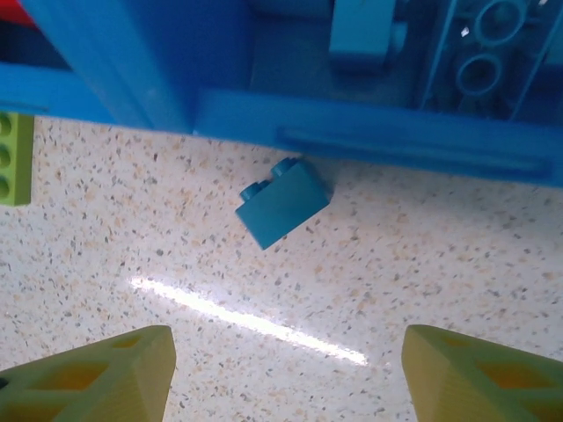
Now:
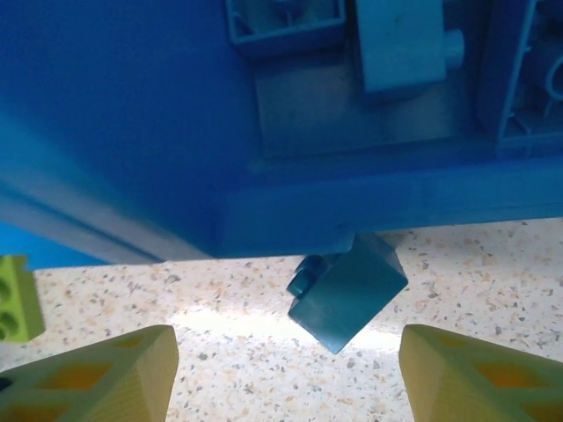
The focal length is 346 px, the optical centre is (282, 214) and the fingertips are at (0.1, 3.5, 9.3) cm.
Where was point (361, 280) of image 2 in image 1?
[294, 195]
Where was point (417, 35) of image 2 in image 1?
[373, 18]
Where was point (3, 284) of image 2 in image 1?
[5, 150]
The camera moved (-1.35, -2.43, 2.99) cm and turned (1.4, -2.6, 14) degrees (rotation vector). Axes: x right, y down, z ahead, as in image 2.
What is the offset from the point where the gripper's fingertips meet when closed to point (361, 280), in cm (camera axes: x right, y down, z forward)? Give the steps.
Same point in image 1: (294, 195)
Lens distortion: small
Corrected for the turn = (294, 195) rotated by (-1.4, 2.6, -14) degrees = (306, 199)
Shift in y = 199 - 280 = -81 px
Pixels from centre = 199 - 214 = -15 px
Depth = (focal length × move down - pixels from centre × move ahead) / shift = (346 × (-2.43) - (-15) × 2.99) / (-81) = (-840.78 - (-44.85)) / (-81) = -795.93 / (-81) = 9.8 cm
Right of the camera = (x - centre x) × depth / focal length = (361 - 282) × 9.8 / 346 = 2.2 cm
Down from the camera = (y - centre y) × depth / focal length = (280 - 214) × 9.8 / 346 = 1.9 cm
From the fingertips = (right, down, depth) - fingertips = (2.2, 1.9, 9.8) - (0.1, 3.5, 9.3) = (2.1, -1.6, 0.5) cm
Between the fingers? maybe
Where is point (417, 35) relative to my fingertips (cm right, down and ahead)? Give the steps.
Same point in image 1: (373, 18)
Lens distortion: small
Corrected for the turn = (373, 18) rotated by (-1.4, 2.6, -14) degrees = (339, 9)
Shift in x = 339 - 417 = -78 px
Pixels from centre = 339 - 282 = 57 px
Depth = (focal length × move right - pixels from centre × move ahead) / shift = (346 × (-1.35) - 57 × 2.99) / (-78) = (-467.1 - 170.43) / (-78) = -637.53 / (-78) = 8.2 cm
Right of the camera = (x - centre x) × depth / focal length = (417 - 282) × 8.2 / 346 = 3.2 cm
Down from the camera = (y - centre y) × depth / focal length = (35 - 214) × 8.2 / 346 = -4.2 cm
From the fingertips = (right, down, depth) - fingertips = (3.2, -4.2, 8.2) - (0.1, 3.5, 9.3) = (3.1, -7.7, -1.1) cm
Between the fingers? no
